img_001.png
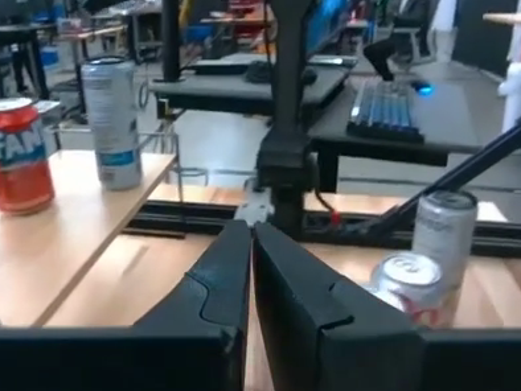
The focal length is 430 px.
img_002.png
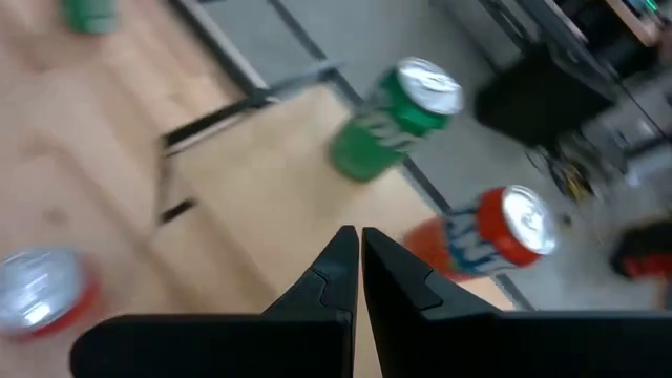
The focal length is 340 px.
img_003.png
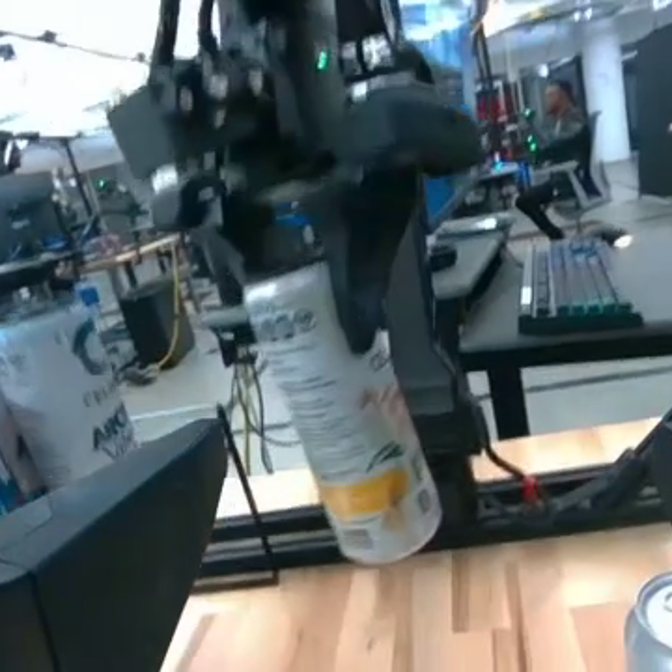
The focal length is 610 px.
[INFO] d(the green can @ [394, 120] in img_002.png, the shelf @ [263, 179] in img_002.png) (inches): 5
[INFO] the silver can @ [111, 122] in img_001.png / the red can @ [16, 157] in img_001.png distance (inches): 4
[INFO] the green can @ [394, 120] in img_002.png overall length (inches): 5
